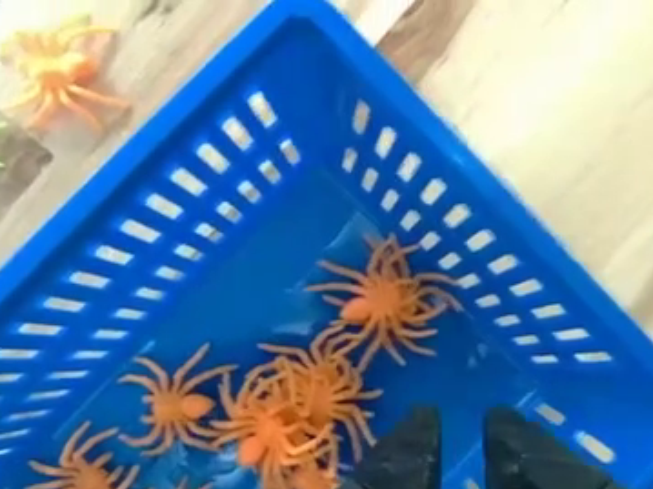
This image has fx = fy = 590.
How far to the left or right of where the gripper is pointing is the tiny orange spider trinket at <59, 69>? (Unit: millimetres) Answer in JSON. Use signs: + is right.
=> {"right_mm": -103}
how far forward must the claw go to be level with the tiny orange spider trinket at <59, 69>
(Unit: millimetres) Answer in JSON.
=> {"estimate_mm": 69}
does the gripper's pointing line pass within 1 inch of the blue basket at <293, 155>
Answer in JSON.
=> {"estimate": false}
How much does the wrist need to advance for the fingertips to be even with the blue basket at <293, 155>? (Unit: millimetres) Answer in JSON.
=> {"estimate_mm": 55}
